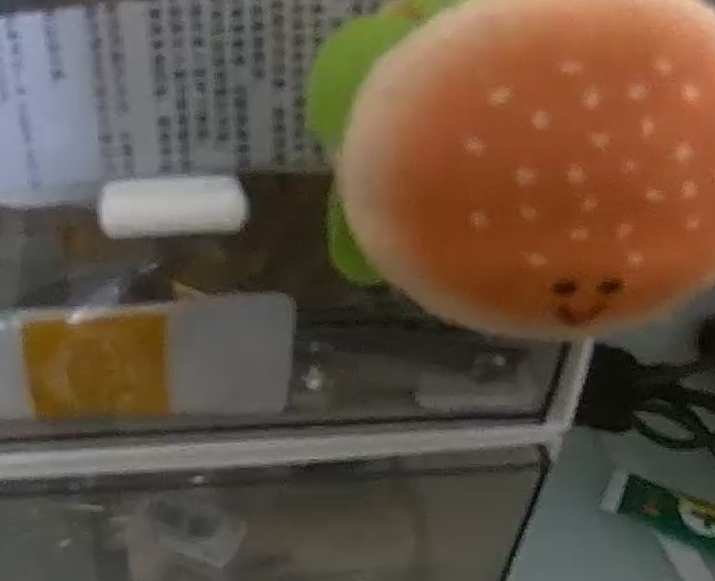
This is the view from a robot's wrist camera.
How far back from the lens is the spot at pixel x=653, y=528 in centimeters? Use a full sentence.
The z-distance from the camera to the spot at pixel x=653, y=528 is 25.2 centimetres.
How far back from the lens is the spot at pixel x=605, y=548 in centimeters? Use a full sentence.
The z-distance from the camera to the spot at pixel x=605, y=548 is 24.3 centimetres.
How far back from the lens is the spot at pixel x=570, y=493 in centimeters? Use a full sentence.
The z-distance from the camera to the spot at pixel x=570, y=493 is 26.3 centimetres.
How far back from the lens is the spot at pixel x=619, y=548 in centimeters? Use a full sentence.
The z-distance from the camera to the spot at pixel x=619, y=548 is 24.3 centimetres.
